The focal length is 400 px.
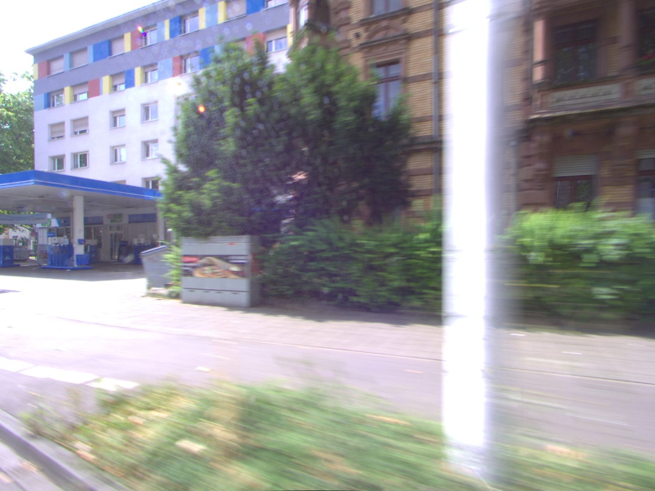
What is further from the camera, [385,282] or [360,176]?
[360,176]

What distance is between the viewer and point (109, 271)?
886 inches

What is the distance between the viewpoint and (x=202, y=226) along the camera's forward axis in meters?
9.30

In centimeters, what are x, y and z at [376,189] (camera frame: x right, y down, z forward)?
(105, -116, 879)

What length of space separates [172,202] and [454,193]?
862 centimetres

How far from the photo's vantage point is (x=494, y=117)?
2.07m

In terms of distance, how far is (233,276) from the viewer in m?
9.05

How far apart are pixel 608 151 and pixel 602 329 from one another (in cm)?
688

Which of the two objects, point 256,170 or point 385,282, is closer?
point 385,282

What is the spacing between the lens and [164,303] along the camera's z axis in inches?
385

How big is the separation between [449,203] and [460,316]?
254 inches

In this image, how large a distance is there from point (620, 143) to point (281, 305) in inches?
375

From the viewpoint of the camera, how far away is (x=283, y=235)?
884 cm

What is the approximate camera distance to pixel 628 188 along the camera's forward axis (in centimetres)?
1125

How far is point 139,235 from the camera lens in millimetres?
31648

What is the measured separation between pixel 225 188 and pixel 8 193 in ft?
71.8

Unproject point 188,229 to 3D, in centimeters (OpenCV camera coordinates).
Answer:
(-336, -37, 962)

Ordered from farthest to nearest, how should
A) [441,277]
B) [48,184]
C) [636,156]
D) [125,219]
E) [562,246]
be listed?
[125,219], [48,184], [636,156], [441,277], [562,246]

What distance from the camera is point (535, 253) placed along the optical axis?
6.87 metres

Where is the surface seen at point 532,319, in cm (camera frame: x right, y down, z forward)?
(354, 123, 707)

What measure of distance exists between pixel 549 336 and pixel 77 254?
2557cm

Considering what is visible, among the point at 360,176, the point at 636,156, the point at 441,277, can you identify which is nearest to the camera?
the point at 441,277
